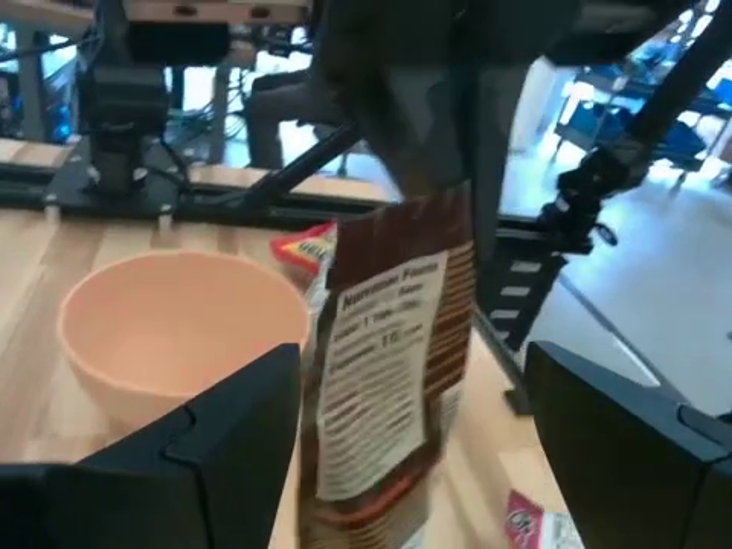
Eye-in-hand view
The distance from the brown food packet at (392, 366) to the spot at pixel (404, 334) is 0.9 centimetres.
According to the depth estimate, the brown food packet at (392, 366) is 12.0 centimetres from the camera.
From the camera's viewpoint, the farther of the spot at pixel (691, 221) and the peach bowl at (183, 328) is the spot at pixel (691, 221).
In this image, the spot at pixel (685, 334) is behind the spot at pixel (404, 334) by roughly 226.9 centimetres.
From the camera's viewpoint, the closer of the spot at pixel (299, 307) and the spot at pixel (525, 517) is the spot at pixel (525, 517).
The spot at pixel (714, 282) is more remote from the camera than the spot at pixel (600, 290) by 41.7 centimetres.
